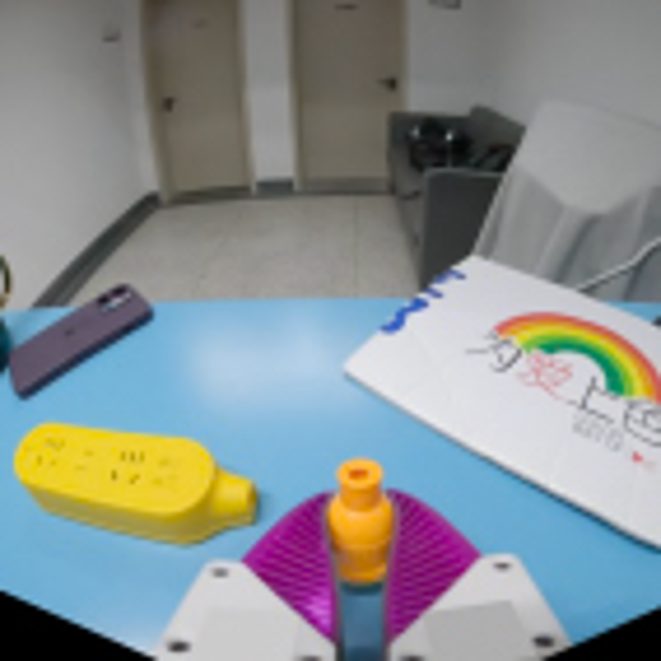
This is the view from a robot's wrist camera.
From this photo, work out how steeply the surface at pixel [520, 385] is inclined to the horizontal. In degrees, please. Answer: 5
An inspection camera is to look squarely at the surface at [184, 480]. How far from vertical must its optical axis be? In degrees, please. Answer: 1
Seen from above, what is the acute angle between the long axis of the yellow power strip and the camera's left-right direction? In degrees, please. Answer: 2
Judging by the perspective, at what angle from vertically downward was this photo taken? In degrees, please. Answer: 53
